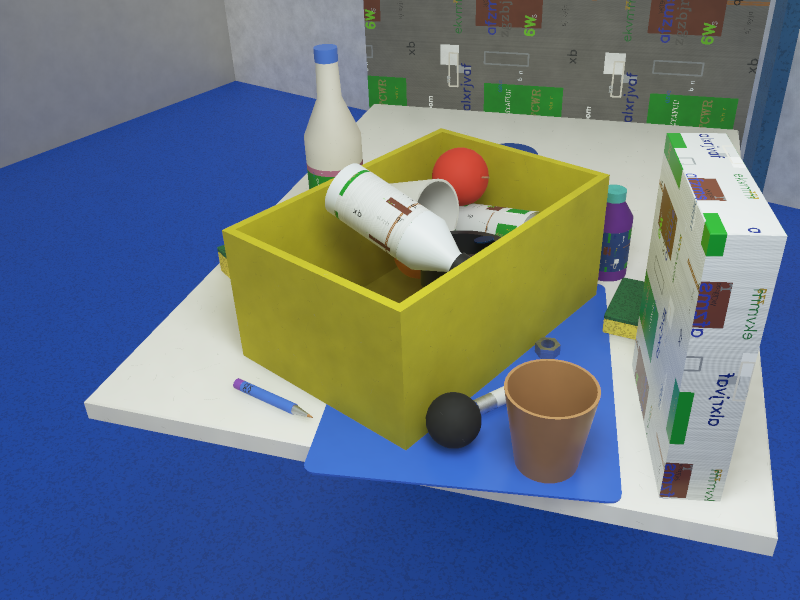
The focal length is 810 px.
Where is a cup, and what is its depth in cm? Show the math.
Location: (545, 436)
Opposite edges: (548, 359), (565, 479)
Apparent size = √((565 - 548)² + (479 - 359)²) = 121 px
True size ≈ 11.7 cm
Distance from the camera = focal length · true size / apparent size = 810 · 11.7 / 121 = 78.3 cm
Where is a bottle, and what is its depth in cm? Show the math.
Location: (615, 235)
Opposite edges: (612, 281), (622, 186)
Apparent size = √((622 - 612)² + (281 - 186)²) = 96 px
True size ≈ 12.9 cm
Distance from the camera = focal length · true size / apparent size = 810 · 12.9 / 96 = 108.8 cm
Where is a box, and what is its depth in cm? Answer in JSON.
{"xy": [702, 311], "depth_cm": 65.2}
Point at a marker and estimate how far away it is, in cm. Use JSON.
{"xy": [269, 398], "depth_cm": 89.6}
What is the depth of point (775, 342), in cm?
241.5
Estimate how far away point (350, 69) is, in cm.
417.0
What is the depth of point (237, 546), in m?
1.838
